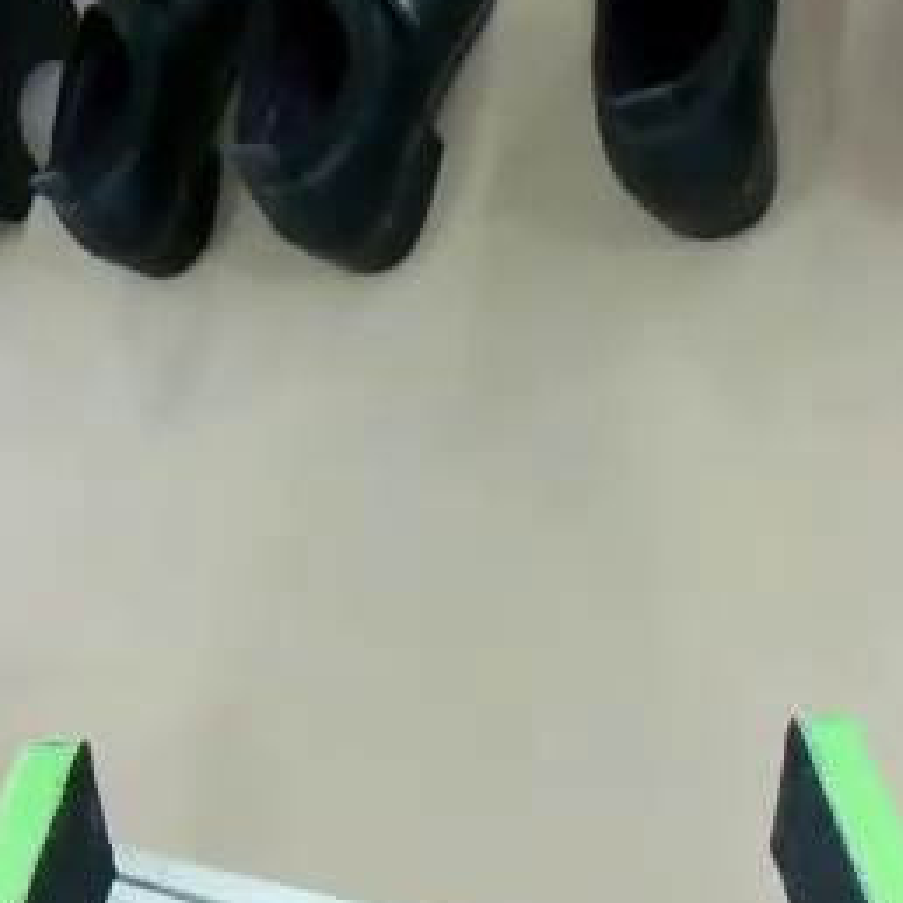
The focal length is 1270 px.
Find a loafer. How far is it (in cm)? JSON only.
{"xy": [369, 19], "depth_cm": 57.0}
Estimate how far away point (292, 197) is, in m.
0.569
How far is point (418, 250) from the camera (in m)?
0.618
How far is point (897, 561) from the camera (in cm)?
46.2
